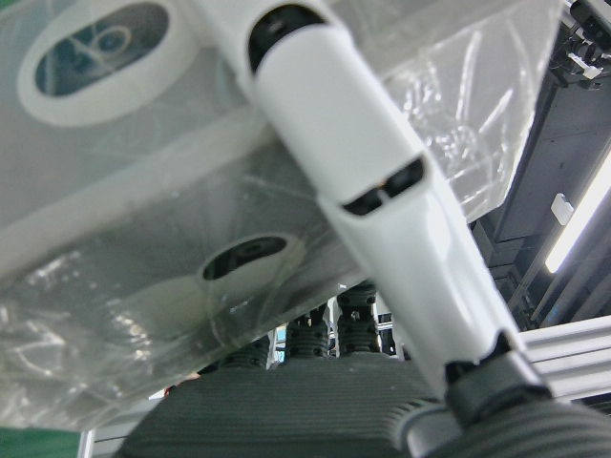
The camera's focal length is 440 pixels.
Q: Range to point [518, 39]? (in inches) Just the number.
A: 4.3
Q: How far would I have to move to get from point [478, 339] to point [283, 195] in a straight line? (in inches) Just the number.
A: 2.2
Q: How much distance separates the camera from point [129, 104]? (in inches) Just the number.
A: 4.8
Q: Which is nearer to the camera, would you say: point [473, 277] or point [32, 378]?
A: point [473, 277]
Q: Depth of point [163, 28] minus depth of point [478, 339]? (in inches) Just the number.
A: 3.1
Q: How far is point [283, 195] from where the picture was taken? (in inches) Just the number.
A: 4.3
